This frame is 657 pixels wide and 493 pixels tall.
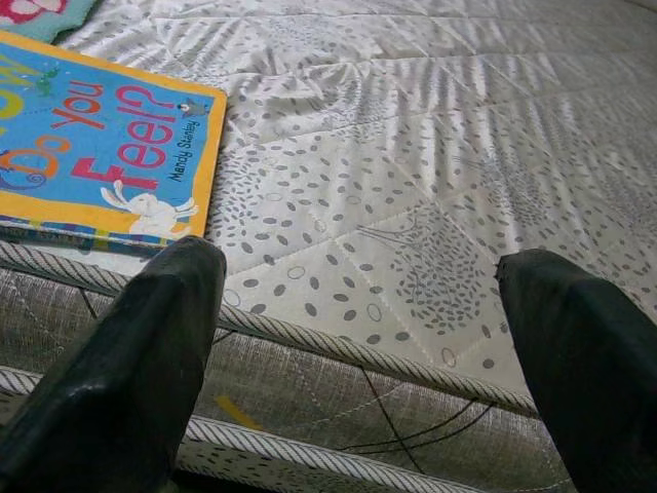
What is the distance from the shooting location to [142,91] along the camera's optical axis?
30.7cm

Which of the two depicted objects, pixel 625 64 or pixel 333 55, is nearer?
pixel 333 55

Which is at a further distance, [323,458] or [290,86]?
[290,86]

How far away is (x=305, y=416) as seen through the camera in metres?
0.229

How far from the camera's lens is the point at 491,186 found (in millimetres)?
364

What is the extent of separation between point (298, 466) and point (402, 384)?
0.083 metres

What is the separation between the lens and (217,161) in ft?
0.954

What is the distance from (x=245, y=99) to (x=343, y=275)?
0.183 meters

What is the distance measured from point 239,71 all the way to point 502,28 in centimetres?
50.8

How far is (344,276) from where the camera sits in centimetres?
25.3

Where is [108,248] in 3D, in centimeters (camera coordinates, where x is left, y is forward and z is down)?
(11.6, 21.9, 0.4)

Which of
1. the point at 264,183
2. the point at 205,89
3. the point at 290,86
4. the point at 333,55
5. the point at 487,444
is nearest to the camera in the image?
the point at 487,444

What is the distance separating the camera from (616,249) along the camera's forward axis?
0.362 metres

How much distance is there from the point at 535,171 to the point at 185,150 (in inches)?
12.73

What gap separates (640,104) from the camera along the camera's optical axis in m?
0.648

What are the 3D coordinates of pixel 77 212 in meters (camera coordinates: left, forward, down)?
(0.135, 0.224, -0.015)

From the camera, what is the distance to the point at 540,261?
87 millimetres

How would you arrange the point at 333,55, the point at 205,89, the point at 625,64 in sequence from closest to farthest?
the point at 205,89 < the point at 333,55 < the point at 625,64

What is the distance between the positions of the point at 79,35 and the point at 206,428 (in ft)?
1.035

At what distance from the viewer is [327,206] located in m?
0.288

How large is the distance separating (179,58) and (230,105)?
0.234 feet

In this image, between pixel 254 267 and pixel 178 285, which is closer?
pixel 178 285

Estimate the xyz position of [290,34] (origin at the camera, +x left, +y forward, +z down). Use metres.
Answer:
(0.041, 0.440, -0.218)
